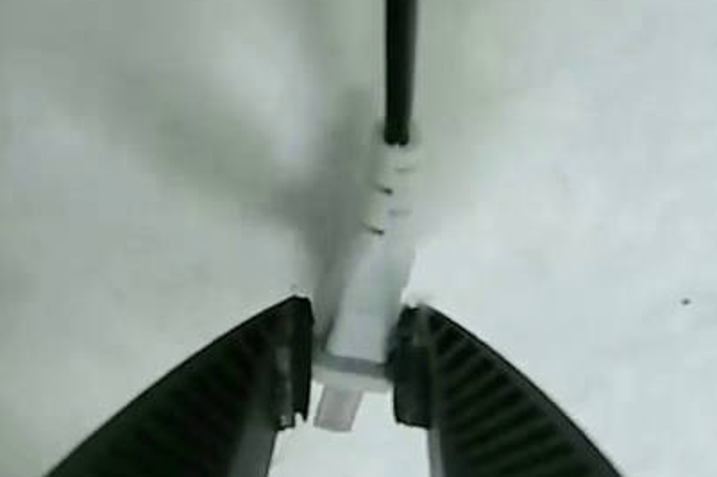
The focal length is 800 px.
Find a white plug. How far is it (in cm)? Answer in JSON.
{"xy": [353, 336], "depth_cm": 13.0}
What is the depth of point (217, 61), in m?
0.114
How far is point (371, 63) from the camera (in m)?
0.112
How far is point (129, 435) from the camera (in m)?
0.099
